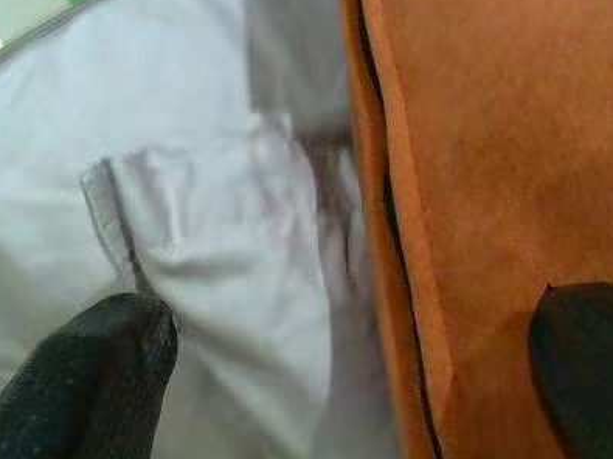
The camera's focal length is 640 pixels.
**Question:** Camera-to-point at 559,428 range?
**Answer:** 93 millimeters

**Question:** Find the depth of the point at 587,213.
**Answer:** 113 millimeters

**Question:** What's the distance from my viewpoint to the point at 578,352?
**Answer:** 84 millimeters

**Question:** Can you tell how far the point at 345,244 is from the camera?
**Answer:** 152 millimeters

